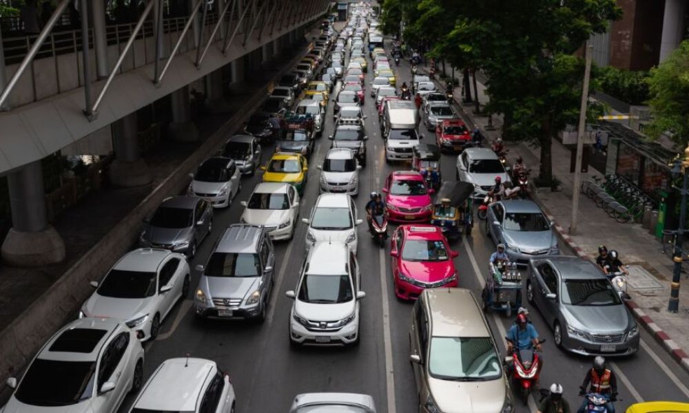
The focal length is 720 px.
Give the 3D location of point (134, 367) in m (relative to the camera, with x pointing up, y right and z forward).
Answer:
(-3.02, -3.93, 13.53)

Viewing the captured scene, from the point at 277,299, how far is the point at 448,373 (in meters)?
7.06

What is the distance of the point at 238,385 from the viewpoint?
14273 mm

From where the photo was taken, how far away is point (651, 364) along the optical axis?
1528 centimetres

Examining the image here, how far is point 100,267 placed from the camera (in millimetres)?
19547

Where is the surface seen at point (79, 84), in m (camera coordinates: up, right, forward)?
(2.97, -6.44, 17.59)

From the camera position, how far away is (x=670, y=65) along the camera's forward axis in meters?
21.8

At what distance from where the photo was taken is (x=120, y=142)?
26.2m

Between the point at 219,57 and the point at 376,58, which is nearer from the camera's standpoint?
the point at 219,57

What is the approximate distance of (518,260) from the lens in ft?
67.3

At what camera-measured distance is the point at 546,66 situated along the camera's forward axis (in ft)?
89.8

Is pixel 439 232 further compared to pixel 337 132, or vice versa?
pixel 337 132

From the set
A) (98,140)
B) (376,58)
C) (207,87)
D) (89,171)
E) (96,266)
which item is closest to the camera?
(96,266)

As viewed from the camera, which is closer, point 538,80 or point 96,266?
point 96,266

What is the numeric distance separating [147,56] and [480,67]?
51.2 feet

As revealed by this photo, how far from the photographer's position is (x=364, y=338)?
1636cm

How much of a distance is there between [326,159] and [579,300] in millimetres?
14270

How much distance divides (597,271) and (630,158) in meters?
11.5

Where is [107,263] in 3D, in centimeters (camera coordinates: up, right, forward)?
(-159, -654, 1995)

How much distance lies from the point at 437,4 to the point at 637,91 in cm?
1124

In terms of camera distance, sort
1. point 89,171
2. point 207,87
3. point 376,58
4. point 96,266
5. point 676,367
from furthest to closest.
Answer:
point 376,58, point 207,87, point 89,171, point 96,266, point 676,367

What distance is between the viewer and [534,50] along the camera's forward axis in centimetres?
2766

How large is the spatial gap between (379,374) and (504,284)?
13.6 feet
